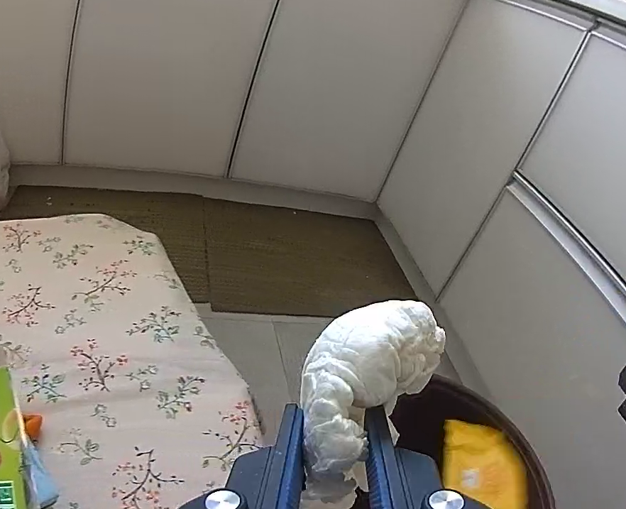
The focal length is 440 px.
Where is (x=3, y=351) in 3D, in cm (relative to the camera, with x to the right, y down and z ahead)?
(-28.0, 7.6, 31.4)

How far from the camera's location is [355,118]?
3.324 ft

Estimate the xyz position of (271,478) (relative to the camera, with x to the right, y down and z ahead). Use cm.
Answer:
(-0.9, 4.4, 7.8)

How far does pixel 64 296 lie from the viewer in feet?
1.28

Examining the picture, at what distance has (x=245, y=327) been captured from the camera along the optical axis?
2.599ft

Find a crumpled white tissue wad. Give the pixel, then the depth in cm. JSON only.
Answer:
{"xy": [365, 365], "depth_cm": 10.4}

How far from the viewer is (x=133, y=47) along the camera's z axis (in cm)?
78.1

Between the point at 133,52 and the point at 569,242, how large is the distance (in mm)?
880

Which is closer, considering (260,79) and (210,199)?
(260,79)

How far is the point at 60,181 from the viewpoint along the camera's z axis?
3.050ft

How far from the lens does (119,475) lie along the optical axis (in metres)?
0.27

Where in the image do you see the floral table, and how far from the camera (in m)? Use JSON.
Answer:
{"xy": [10, 297], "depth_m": 0.364}

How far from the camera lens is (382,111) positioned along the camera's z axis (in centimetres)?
101.5

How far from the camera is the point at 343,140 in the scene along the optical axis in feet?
3.43

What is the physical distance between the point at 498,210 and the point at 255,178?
58.2 cm

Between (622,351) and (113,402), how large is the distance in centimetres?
60.0

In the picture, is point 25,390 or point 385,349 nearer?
point 385,349

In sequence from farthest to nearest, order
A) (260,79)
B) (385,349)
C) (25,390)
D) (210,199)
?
(210,199) → (260,79) → (25,390) → (385,349)

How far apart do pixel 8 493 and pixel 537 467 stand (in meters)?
0.44
